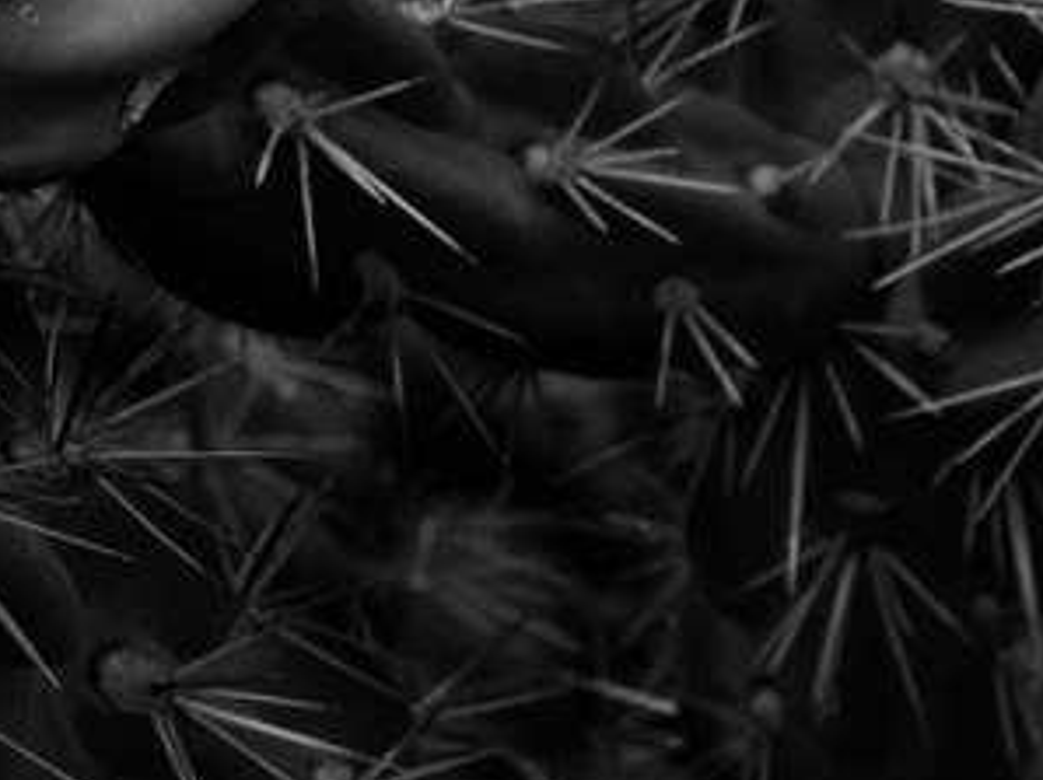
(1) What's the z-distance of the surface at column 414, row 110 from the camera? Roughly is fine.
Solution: 0.23 metres
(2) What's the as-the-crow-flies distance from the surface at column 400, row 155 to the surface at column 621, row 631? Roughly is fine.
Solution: 0.08 metres
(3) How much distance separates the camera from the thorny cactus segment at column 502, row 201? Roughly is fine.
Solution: 0.23 metres
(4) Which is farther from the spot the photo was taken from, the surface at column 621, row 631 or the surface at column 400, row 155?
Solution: the surface at column 621, row 631
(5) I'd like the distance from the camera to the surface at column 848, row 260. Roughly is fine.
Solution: 0.24 metres
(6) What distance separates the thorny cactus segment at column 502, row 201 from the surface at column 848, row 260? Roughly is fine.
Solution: 0.03 metres
